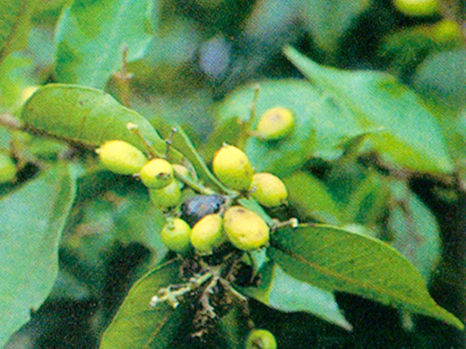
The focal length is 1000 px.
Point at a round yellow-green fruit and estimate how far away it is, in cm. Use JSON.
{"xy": [121, 157], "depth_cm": 29.1}
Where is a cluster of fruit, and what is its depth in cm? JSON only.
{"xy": [204, 208], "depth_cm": 29.3}
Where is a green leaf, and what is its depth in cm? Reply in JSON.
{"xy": [15, 262], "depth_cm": 31.0}
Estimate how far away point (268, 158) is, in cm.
33.6
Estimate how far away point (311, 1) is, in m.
0.41
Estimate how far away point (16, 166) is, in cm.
34.0
